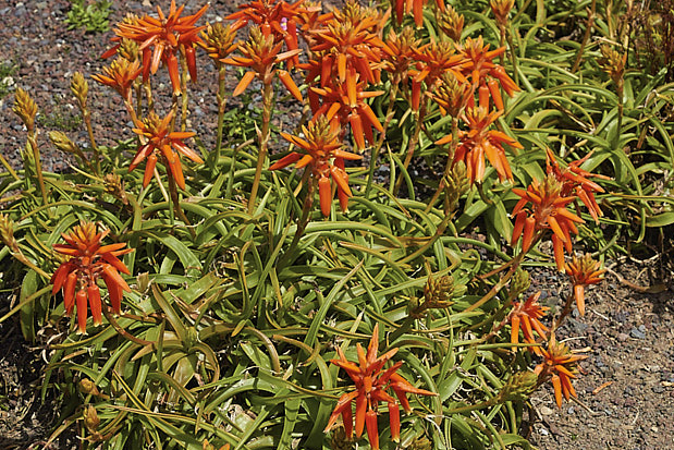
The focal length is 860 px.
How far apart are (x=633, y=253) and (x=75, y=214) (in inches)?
92.6

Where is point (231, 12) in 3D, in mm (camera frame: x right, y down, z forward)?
(-578, -1163, 4739)

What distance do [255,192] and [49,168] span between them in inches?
52.4

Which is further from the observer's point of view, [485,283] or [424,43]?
[424,43]

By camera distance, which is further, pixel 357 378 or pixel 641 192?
pixel 641 192

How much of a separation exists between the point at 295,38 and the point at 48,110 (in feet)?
6.16

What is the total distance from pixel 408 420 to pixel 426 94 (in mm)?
1111

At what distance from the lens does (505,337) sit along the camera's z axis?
3283mm

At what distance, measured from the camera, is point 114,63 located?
283 centimetres

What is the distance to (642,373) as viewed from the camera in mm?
3430

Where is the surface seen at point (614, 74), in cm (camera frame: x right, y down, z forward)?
(110, -60, 340)

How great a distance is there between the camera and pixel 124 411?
2747 millimetres

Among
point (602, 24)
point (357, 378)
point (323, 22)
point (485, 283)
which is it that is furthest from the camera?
point (602, 24)

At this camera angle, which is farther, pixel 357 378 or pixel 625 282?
pixel 625 282

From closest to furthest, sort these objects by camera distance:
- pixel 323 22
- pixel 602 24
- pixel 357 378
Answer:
pixel 357 378, pixel 323 22, pixel 602 24

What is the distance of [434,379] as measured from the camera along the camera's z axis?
302 cm

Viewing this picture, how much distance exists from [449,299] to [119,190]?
4.10 ft

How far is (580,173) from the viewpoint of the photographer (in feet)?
8.79

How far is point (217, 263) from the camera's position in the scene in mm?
3214

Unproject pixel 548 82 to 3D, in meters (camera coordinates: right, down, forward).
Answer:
(0.99, -0.67, 4.02)

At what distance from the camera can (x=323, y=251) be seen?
321 cm

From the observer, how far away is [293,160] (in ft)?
8.51

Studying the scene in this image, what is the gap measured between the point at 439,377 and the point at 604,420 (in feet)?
2.54
